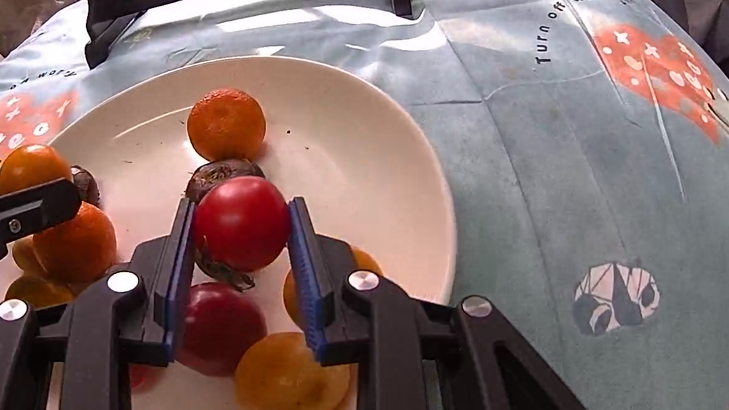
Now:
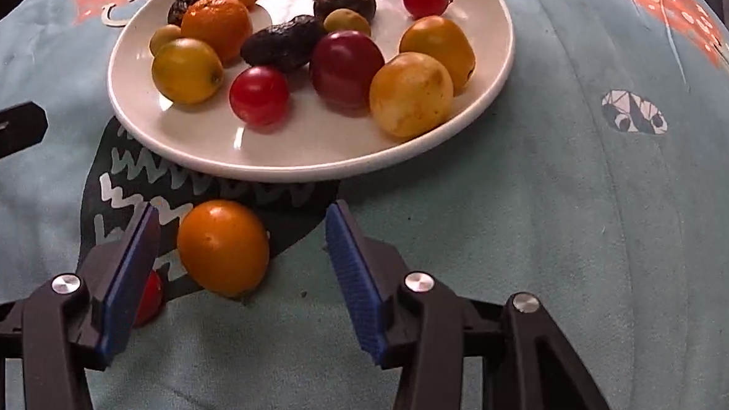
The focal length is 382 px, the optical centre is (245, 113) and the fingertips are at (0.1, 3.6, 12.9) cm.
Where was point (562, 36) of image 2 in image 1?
[526, 183]
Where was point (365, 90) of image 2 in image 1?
[234, 371]
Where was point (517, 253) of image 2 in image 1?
out of view
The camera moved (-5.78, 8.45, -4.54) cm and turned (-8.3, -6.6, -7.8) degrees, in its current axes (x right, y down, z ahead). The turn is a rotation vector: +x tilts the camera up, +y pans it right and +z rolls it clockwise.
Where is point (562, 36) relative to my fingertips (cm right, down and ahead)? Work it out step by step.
Match in image 1: (526, 183)
Lens distortion: too large to triangulate
Depth ≈ 18.1 cm
Right of the camera ≈ 20.9 cm
Down from the camera ≈ -5.0 cm
From the fingertips = (right, down, depth) − fingertips = (20.9, -5.0, 18.1) − (0.1, 3.6, 12.9) = (20.8, -8.6, 5.2) cm
Between the fingers? no
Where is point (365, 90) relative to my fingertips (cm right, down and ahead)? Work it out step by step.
Match in image 1: (234, 371)
Lens distortion: too large to triangulate
Depth ≈ 17.3 cm
Right of the camera ≈ 5.7 cm
Down from the camera ≈ -1.1 cm
From the fingertips = (right, down, depth) − fingertips = (5.7, -1.1, 17.3) − (0.1, 3.6, 12.9) = (5.6, -4.7, 4.4) cm
Between the fingers? no
